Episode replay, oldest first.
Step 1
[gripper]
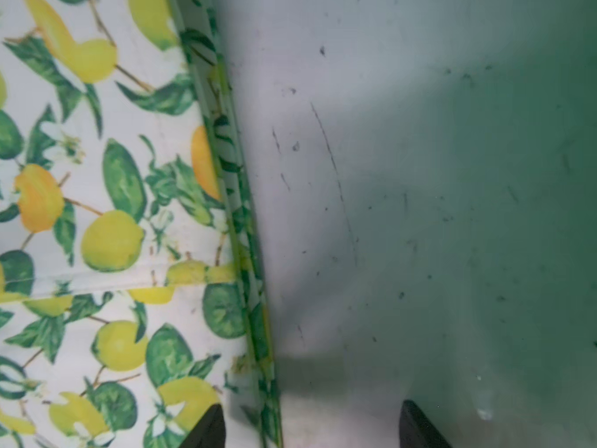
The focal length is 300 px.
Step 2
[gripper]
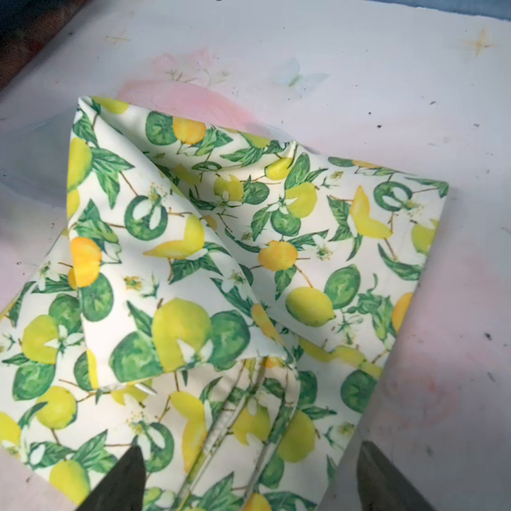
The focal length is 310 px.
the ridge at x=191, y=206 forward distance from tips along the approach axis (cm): 8.0
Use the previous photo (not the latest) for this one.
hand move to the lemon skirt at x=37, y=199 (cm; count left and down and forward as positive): (+9.6, -5.3, +4.3)
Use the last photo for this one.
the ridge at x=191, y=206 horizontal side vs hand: left
